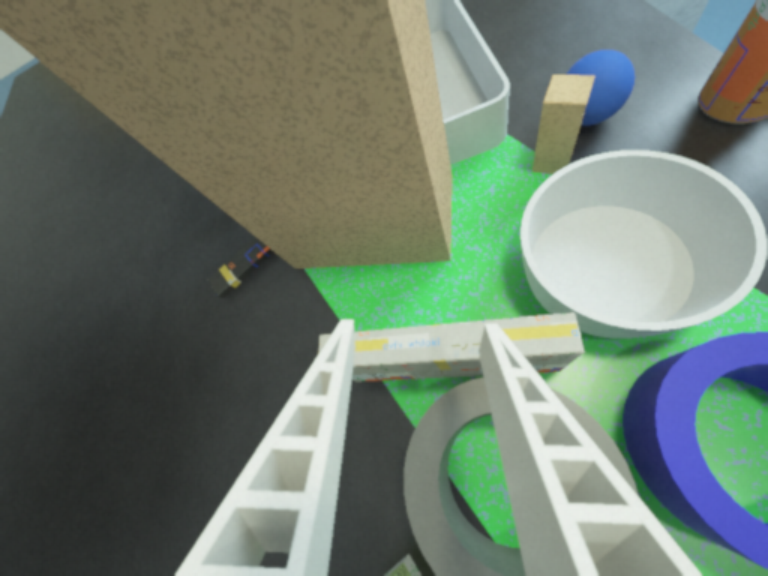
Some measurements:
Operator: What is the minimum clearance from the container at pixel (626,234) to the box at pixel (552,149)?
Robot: Around 2.6 cm
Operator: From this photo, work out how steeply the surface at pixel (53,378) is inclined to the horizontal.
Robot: Around 0°
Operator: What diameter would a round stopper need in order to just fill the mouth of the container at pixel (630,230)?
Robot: Around 11.7 cm
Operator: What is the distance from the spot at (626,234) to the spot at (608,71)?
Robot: Around 12.5 cm
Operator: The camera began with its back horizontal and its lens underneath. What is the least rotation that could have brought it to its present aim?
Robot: Around 28°
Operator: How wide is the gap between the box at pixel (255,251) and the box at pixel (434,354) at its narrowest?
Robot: Around 14.9 cm
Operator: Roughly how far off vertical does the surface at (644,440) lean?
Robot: Around 0°
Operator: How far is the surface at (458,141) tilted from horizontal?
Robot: Around 90°
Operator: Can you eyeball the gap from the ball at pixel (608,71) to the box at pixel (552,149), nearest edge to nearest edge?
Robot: Around 1.6 cm
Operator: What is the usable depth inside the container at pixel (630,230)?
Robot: Around 4.8 cm
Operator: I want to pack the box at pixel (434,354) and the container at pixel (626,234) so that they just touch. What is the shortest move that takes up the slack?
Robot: Around 0.9 cm
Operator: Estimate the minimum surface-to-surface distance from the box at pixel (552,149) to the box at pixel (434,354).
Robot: Around 14.6 cm
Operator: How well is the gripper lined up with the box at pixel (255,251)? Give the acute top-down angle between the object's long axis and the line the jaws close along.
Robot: Around 43°
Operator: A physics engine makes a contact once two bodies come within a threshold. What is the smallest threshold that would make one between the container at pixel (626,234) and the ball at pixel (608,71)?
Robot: Around 6.3 cm
